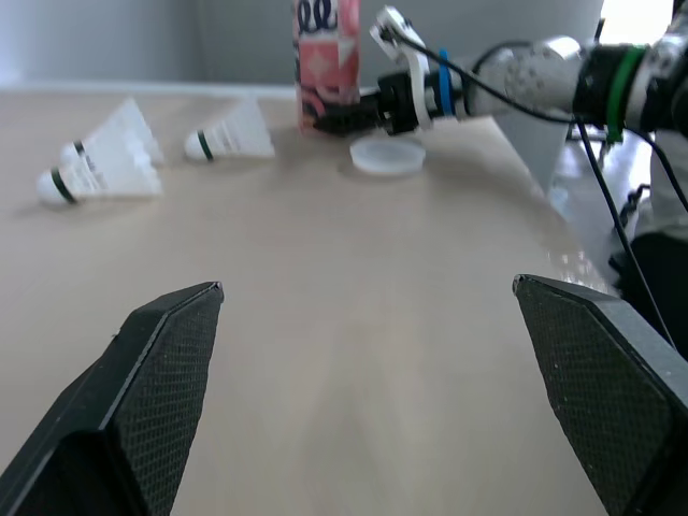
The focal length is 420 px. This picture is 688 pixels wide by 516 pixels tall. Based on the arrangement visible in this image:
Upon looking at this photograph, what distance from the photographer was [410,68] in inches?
15.65

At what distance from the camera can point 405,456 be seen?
145 millimetres

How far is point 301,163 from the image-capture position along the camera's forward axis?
0.394 metres

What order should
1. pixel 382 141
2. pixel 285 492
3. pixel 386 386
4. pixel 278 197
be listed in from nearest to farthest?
pixel 285 492, pixel 386 386, pixel 278 197, pixel 382 141

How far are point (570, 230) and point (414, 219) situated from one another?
0.107m

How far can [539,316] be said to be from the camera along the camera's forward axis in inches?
3.64

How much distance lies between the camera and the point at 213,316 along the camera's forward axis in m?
0.097

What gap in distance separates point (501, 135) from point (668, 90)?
18.6 centimetres

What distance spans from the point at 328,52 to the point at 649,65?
26.9 cm

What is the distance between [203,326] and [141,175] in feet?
0.922

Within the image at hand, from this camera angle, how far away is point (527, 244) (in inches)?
10.64

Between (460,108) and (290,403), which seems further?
(460,108)

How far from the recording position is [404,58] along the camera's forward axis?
39.7 centimetres

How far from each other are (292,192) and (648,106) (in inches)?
10.79

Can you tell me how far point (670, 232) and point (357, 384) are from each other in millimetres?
918

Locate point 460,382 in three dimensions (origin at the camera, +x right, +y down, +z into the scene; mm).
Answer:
(47, 52, 173)

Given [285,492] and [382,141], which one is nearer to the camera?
[285,492]

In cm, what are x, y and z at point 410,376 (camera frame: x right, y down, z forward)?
(2.7, 5.0, 17.5)

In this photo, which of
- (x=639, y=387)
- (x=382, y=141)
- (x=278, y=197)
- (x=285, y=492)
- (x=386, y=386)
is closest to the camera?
(x=639, y=387)

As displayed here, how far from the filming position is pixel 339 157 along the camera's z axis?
1.342 feet

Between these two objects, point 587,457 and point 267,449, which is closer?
point 587,457

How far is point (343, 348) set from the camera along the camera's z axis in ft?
0.620

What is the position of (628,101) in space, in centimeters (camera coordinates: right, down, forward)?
(21.5, -11.7, 31.8)
